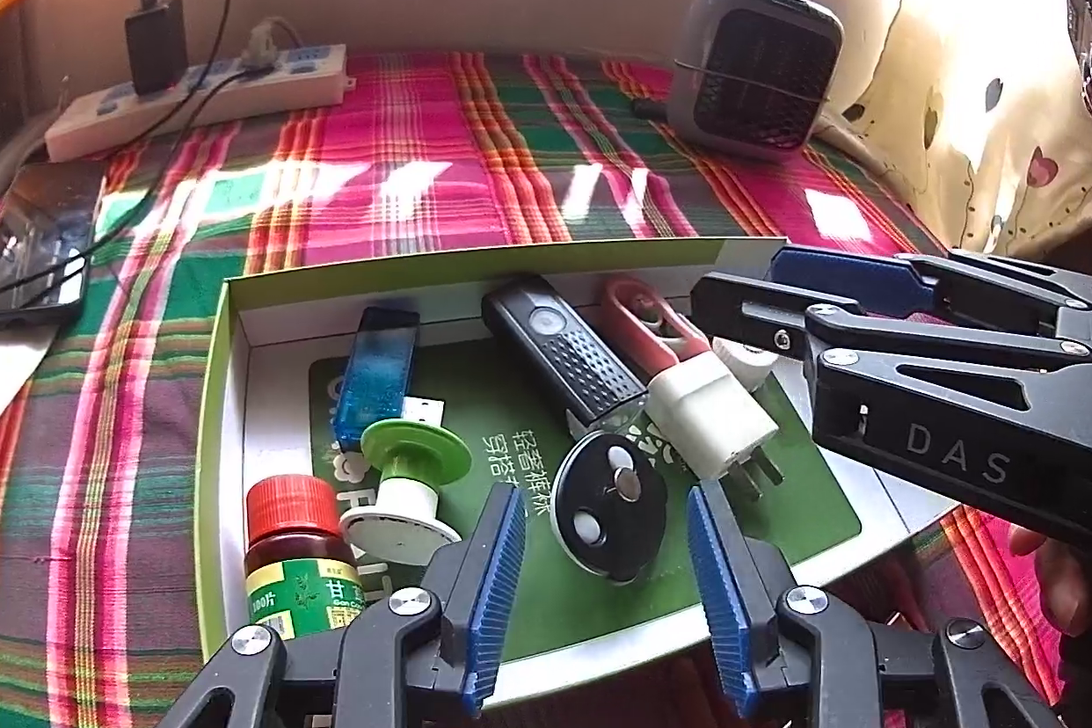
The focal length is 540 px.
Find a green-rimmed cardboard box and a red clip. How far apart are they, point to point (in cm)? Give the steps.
Green-rimmed cardboard box: at (283, 333), depth ≈ 18.0 cm
Red clip: at (639, 321), depth ≈ 20.7 cm
Gap across the image ≈ 13.5 cm
Depth gap = 20.7 - 18.0 = 2.7 cm
Distance = sqrt(gap across the image^2 + depth gap^2) = sqrt(13.5^2 + 2.7^2) = 13.8 cm
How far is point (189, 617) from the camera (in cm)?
11.3
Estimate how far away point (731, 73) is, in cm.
33.2
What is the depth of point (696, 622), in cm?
15.3
